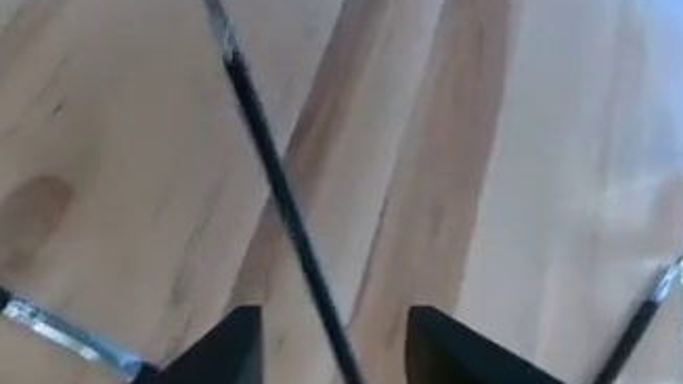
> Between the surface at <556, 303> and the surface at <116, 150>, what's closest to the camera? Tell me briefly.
That's the surface at <116, 150>.
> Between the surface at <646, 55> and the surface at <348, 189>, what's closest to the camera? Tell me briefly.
That's the surface at <348, 189>.
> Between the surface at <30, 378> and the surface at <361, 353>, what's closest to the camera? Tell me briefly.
That's the surface at <30, 378>.
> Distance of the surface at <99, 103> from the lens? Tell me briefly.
I'd say 209 millimeters.
